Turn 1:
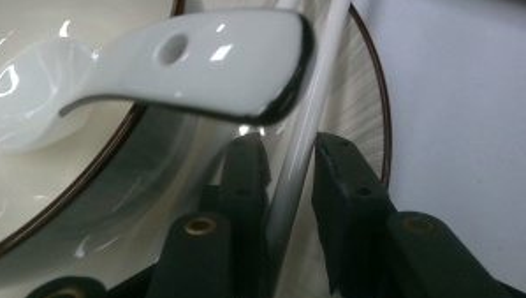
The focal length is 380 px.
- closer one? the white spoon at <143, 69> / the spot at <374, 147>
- the white spoon at <143, 69>
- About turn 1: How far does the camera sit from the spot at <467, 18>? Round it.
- 0.15 m
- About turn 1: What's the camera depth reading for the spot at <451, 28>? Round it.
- 0.15 m
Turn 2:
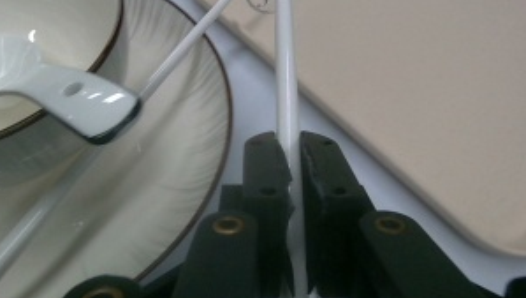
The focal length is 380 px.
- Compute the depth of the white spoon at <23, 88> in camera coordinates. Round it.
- 0.11 m
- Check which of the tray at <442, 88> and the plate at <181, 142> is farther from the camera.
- the tray
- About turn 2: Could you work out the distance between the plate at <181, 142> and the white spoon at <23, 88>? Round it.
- 0.08 m
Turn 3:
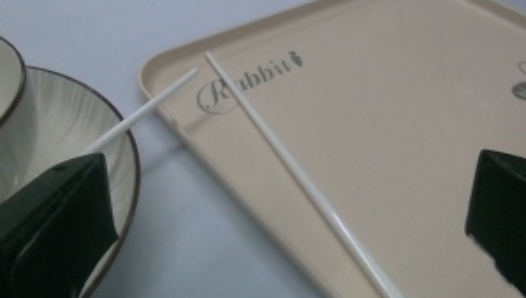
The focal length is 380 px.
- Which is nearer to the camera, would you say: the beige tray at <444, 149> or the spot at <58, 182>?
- the spot at <58, 182>
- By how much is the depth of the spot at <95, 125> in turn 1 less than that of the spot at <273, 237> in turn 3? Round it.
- 0.06 m
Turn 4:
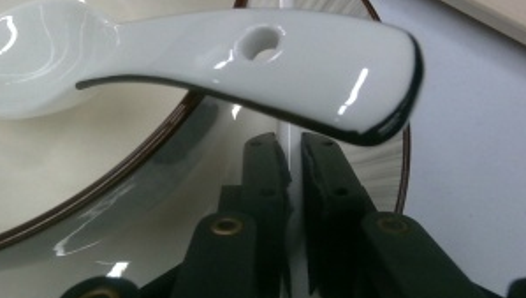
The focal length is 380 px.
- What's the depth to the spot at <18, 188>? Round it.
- 0.12 m
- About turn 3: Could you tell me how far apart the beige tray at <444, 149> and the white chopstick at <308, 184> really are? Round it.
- 0.10 m
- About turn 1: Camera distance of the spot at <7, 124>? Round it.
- 0.12 m
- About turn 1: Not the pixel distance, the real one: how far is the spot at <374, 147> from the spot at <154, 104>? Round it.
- 0.09 m
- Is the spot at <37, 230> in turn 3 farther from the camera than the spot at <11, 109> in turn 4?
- no
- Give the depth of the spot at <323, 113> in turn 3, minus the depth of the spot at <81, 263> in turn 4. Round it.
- 0.15 m
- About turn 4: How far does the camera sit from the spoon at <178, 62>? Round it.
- 0.06 m
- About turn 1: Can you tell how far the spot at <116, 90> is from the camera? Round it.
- 0.06 m
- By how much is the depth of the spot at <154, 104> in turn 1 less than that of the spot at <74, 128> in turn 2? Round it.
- 0.04 m
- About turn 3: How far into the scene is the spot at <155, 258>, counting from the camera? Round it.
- 0.18 m
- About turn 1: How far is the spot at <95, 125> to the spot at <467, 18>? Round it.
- 0.14 m
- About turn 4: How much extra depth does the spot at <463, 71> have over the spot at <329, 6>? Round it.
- 0.02 m
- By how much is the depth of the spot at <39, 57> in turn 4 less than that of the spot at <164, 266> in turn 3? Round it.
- 0.07 m
